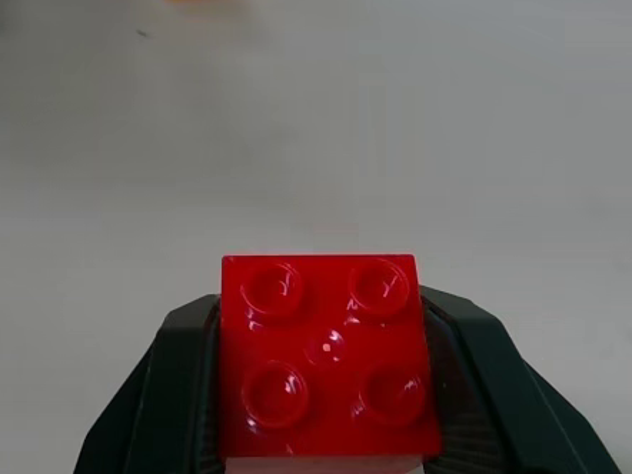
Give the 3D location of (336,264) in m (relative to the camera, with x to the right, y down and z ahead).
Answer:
(0.003, 0.004, 0.087)

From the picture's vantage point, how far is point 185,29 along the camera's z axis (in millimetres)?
215

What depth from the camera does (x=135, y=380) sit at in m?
0.068

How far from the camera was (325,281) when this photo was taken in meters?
0.086

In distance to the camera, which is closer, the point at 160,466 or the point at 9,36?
the point at 160,466

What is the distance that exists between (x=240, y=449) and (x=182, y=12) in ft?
0.627

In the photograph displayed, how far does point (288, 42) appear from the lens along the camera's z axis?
0.223 m

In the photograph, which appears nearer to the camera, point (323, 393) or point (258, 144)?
point (323, 393)

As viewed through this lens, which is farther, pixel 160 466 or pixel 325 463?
pixel 325 463

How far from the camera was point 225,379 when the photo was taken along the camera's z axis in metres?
0.078

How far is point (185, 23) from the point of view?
21.7 cm

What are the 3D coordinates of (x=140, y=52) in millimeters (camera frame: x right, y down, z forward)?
(-64, -68, 203)

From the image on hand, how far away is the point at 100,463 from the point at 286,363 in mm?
28

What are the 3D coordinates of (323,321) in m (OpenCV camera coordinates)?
(0.001, 0.012, 0.083)

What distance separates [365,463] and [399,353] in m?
0.016

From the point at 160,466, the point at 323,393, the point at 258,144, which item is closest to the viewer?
the point at 160,466

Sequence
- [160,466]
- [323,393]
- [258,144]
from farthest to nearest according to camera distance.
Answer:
[258,144] > [323,393] > [160,466]

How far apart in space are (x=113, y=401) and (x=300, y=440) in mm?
25

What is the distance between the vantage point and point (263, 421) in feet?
0.244

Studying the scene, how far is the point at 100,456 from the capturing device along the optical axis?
0.060 metres

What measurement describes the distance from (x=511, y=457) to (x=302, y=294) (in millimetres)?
34

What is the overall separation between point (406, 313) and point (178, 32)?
169 mm

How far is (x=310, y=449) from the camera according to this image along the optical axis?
0.075 meters
